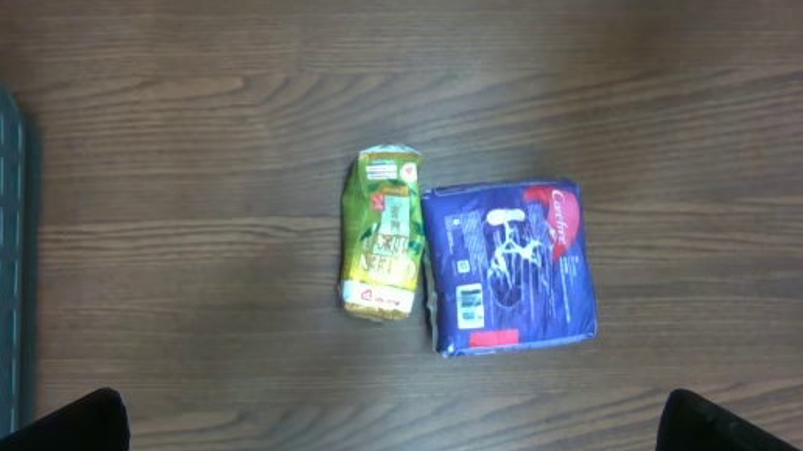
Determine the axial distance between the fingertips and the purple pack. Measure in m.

0.247 m.

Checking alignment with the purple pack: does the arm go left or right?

Right.

